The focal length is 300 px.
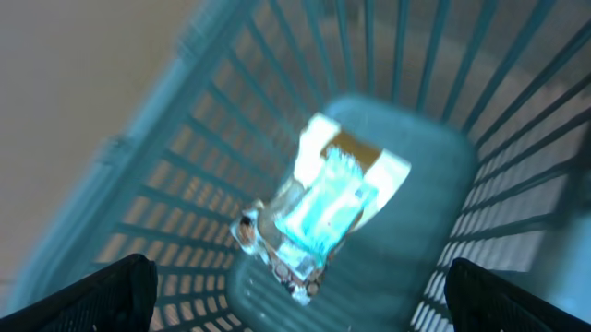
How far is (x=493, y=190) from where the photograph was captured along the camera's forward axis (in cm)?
28.4

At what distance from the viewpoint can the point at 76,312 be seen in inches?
2.59

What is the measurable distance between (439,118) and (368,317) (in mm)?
269

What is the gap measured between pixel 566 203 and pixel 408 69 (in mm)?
228

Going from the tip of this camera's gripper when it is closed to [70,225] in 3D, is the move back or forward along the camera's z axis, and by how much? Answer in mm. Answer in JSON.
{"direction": "forward", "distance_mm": 122}

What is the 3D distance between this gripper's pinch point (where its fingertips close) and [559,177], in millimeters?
184

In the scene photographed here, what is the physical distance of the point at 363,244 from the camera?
1.276ft

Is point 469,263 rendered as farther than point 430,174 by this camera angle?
No

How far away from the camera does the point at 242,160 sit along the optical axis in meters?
0.35

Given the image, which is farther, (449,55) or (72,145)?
(72,145)

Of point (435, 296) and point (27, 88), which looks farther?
point (27, 88)

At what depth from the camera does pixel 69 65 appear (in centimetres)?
45.8

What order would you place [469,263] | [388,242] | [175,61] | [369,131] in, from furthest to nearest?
[369,131], [388,242], [175,61], [469,263]

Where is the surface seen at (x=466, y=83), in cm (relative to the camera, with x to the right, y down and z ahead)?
(18.3, -8.9, 31.9)

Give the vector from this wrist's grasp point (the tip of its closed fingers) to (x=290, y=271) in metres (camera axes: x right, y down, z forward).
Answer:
(-0.006, 0.099, 0.284)

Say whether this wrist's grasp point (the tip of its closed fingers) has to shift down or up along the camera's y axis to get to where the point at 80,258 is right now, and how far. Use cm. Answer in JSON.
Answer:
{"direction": "down", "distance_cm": 3.6}

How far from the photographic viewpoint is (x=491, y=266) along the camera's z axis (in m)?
0.21

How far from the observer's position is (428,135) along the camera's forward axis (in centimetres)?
41.1

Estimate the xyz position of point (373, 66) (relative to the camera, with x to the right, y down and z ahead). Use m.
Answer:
(0.097, -0.126, 0.376)

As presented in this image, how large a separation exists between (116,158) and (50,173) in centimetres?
37.1

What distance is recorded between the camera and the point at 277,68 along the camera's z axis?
13.24 inches

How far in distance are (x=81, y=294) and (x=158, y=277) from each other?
0.849 ft

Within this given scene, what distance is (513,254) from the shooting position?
19.0 centimetres

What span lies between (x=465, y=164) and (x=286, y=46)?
0.874ft

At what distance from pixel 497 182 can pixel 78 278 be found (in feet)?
1.22

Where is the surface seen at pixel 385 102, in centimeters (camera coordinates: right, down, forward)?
(12.8, -9.2, 42.9)

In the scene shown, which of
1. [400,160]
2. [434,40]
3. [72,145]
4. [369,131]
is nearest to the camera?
[434,40]
